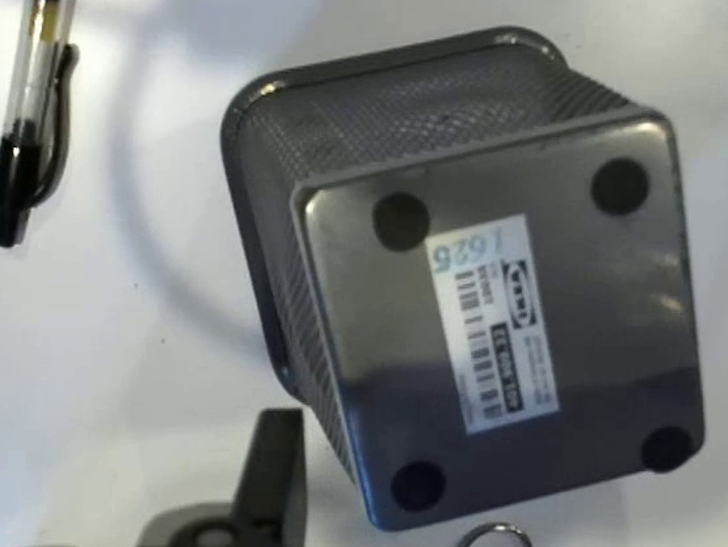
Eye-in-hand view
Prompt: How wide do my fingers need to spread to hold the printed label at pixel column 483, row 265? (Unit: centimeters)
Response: 1.8 centimeters

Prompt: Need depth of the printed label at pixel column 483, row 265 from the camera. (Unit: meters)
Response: 0.167 meters

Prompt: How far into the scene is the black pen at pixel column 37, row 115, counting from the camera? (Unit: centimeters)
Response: 24.7 centimeters

